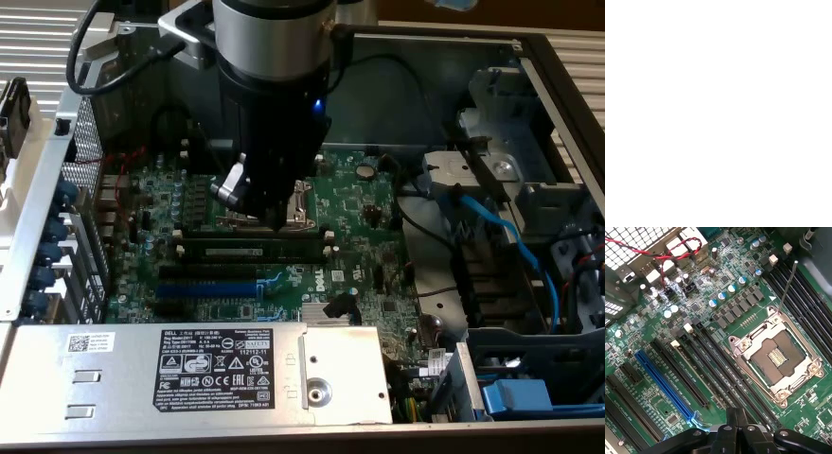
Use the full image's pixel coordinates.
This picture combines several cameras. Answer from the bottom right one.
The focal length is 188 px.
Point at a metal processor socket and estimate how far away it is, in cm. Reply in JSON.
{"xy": [778, 357], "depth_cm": 21.4}
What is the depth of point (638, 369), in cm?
20.5
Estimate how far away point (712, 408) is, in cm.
20.9
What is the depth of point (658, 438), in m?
0.201
